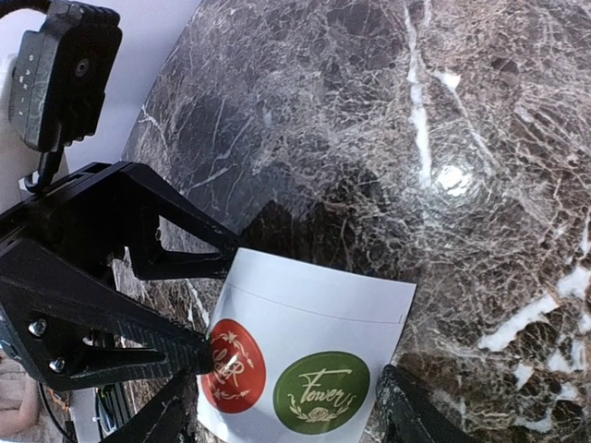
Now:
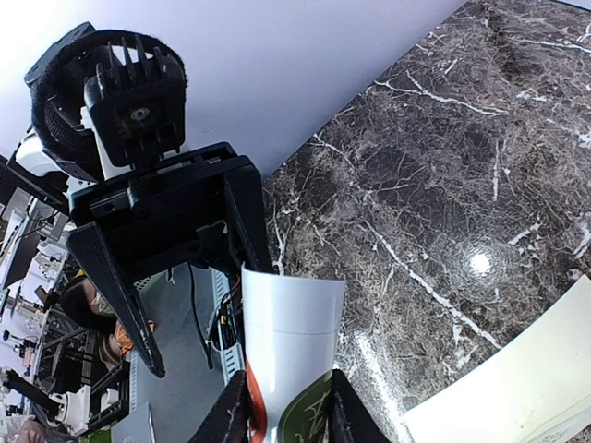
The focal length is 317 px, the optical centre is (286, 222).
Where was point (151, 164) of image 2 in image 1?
moved
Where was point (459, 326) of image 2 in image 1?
out of view
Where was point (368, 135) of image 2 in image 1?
[186, 84]
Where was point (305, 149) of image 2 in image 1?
[134, 133]
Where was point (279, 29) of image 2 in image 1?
out of view
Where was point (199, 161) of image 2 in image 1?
moved
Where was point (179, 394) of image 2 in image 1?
out of view
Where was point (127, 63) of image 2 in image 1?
moved
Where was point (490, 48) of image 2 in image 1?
out of view
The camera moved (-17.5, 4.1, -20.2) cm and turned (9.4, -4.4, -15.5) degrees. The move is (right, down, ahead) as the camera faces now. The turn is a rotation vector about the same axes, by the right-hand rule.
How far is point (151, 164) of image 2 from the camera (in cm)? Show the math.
Same point in image 1: it moved, so can't triangulate
Estimated depth ≈ 16.1 cm
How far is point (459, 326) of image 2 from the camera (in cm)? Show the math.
Same point in image 1: out of view, so can't triangulate
Estimated depth ≈ 26.7 cm
